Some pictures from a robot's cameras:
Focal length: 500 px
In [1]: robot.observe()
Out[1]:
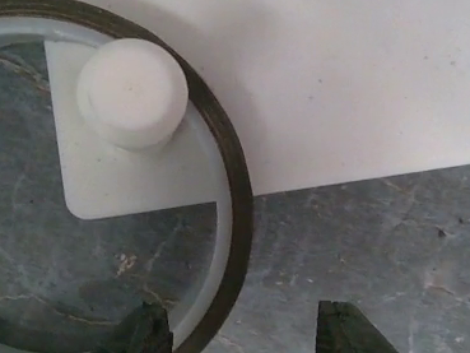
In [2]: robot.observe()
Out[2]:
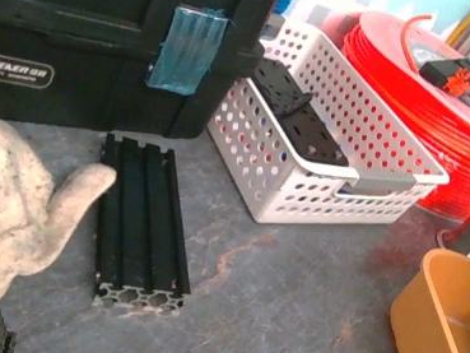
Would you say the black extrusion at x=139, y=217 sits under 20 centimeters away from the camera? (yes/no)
No.
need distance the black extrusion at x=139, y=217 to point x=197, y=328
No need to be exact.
9 centimeters.
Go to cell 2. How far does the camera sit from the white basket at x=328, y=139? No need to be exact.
57 centimeters.
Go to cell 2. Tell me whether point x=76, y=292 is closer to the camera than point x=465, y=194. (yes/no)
Yes.
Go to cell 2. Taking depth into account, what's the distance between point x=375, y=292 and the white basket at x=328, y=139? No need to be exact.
19 centimeters.
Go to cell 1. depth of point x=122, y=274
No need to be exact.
13 centimeters.
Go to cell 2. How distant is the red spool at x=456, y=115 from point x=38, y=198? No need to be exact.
45 centimeters.
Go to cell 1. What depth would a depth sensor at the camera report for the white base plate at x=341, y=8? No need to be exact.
13 centimeters.
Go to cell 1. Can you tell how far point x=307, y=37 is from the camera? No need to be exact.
13 centimeters.
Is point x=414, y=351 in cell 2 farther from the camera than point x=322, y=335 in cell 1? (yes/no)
Yes.
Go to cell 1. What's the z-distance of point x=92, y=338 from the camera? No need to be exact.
13 centimeters.
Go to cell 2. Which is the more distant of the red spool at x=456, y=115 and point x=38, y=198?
The red spool at x=456, y=115.
